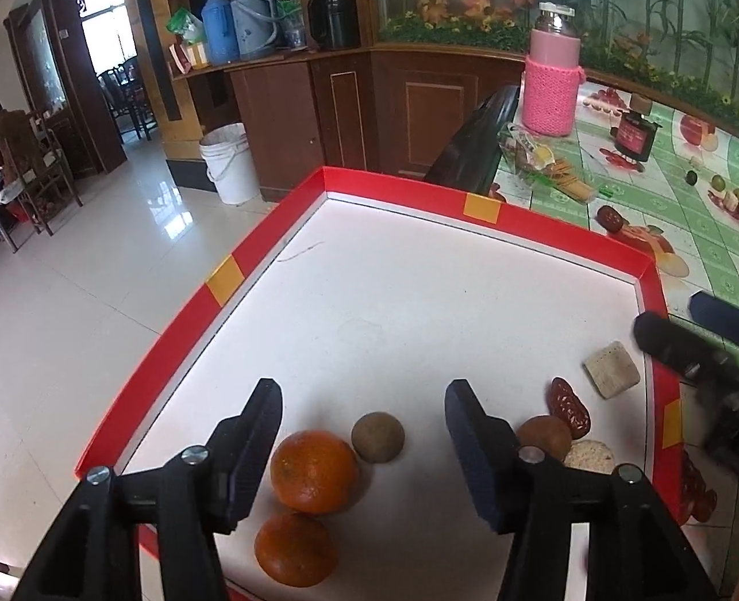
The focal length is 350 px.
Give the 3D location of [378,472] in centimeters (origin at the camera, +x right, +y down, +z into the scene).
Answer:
(0.4, 7.5, 14.1)

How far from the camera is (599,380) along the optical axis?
153 millimetres

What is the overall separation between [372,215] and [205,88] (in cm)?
184.8

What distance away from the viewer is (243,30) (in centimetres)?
103.1

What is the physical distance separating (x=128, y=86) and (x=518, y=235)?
168.56 inches

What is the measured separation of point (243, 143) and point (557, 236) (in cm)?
167.4

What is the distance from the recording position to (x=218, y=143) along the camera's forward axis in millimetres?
1496

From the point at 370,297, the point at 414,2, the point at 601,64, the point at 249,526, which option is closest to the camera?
the point at 249,526

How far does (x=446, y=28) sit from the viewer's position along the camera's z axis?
0.990m

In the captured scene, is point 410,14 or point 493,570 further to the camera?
point 410,14

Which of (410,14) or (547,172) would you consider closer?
(547,172)

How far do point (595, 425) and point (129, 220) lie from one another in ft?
7.811

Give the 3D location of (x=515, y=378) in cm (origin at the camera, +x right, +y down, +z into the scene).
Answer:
(7.5, 4.0, 16.9)

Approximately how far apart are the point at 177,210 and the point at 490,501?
2.140m

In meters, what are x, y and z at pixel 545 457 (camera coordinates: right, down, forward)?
(0.042, 0.038, 0.072)

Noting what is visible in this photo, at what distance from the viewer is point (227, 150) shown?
1.529 metres

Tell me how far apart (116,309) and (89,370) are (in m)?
0.326

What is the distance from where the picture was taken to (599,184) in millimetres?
312

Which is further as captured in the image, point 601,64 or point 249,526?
point 601,64

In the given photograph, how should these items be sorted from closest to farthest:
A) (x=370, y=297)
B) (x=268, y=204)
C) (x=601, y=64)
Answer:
1. (x=370, y=297)
2. (x=601, y=64)
3. (x=268, y=204)

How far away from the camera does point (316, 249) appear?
234mm

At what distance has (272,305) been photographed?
0.204 m

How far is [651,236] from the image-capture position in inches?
9.92
